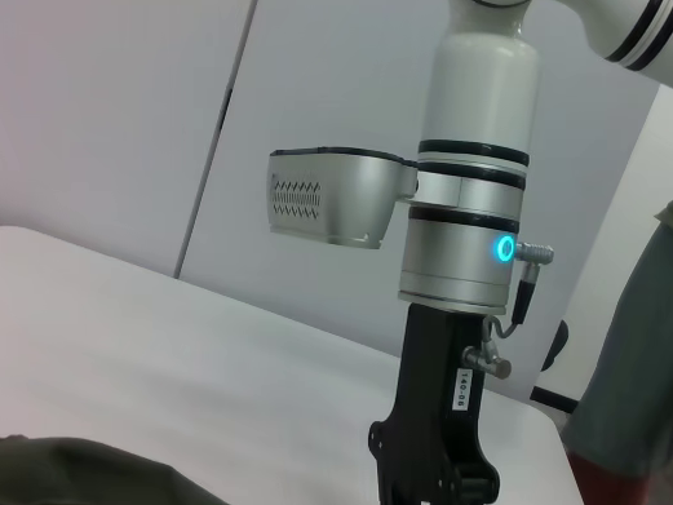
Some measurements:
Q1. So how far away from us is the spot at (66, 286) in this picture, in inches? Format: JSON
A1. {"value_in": 28.0}

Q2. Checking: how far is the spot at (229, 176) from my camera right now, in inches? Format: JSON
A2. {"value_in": 31.5}

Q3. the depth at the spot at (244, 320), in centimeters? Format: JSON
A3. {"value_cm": 76.5}

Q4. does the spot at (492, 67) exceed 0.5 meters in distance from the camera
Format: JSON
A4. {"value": false}

